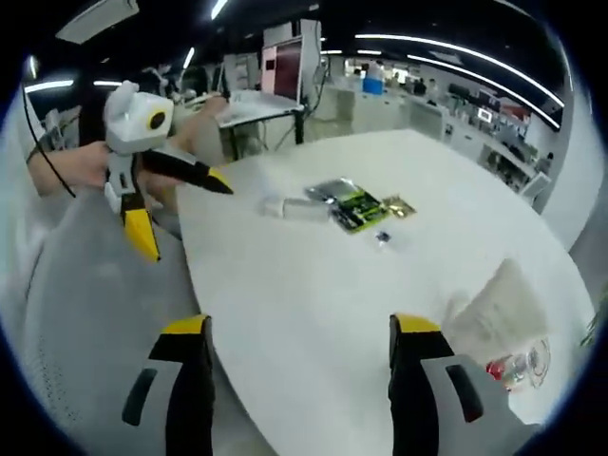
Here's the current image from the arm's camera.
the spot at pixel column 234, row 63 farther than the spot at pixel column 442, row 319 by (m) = 3.25
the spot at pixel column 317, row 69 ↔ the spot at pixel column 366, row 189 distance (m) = 4.20
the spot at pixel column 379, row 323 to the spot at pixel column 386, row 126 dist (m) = 2.73
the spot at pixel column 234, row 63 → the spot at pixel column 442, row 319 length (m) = 5.62
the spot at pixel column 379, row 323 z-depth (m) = 0.22
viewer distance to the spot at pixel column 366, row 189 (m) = 0.44
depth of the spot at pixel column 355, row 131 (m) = 2.81
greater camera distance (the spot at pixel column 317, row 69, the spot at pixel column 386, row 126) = spot at pixel column 317, row 69
